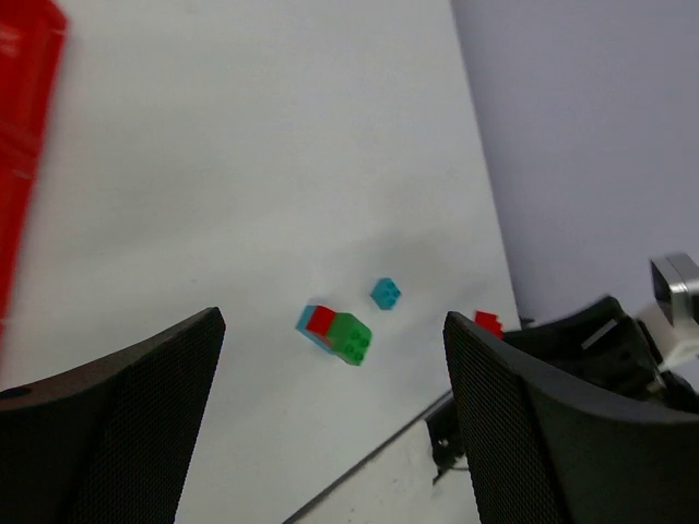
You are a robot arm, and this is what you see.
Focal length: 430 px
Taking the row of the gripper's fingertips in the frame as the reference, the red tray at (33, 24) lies above it.
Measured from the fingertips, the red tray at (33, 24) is 34.3cm away.
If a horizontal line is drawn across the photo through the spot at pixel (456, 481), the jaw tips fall above it.
